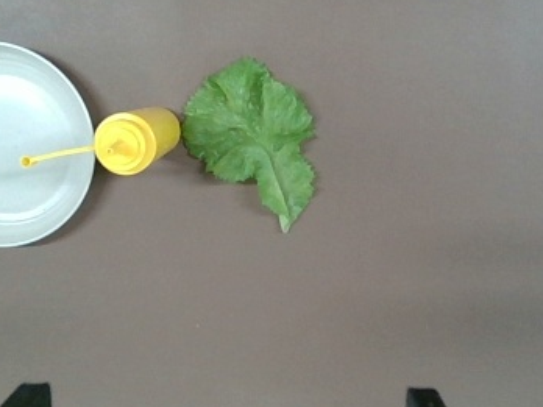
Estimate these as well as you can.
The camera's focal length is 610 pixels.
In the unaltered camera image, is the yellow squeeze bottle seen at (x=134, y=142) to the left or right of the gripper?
left

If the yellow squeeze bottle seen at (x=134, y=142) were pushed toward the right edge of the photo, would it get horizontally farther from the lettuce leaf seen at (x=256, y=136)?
no

